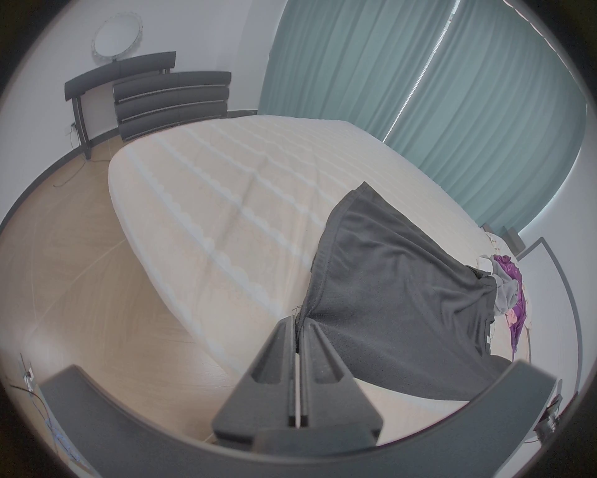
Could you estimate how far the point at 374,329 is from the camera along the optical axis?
166 mm

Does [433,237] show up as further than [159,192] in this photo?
Yes

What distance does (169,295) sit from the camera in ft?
0.50

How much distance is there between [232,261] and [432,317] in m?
0.31

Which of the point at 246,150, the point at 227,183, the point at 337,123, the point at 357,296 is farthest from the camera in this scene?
the point at 337,123

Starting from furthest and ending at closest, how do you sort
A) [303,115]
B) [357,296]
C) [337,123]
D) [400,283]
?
1. [303,115]
2. [337,123]
3. [400,283]
4. [357,296]

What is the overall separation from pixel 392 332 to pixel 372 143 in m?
1.02

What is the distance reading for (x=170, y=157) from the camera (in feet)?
0.83

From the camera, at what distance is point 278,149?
383mm

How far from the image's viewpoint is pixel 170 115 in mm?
1017

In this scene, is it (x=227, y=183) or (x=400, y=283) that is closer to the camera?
(x=400, y=283)

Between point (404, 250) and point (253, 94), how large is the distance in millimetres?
2300

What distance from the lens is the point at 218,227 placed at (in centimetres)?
20.1

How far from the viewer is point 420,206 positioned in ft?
1.58

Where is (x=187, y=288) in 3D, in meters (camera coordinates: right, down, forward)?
(-0.123, 0.056, 0.154)

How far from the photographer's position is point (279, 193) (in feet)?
0.91

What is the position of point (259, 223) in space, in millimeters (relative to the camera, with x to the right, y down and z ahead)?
(-55, -21, 226)

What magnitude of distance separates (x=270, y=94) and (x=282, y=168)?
6.919ft

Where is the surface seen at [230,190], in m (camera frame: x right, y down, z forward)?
(-0.110, -0.078, 0.246)

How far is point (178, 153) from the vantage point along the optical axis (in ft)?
0.87

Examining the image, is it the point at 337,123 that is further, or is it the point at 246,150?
the point at 337,123

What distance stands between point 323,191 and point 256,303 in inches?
9.83

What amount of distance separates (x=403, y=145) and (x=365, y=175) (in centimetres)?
119.6
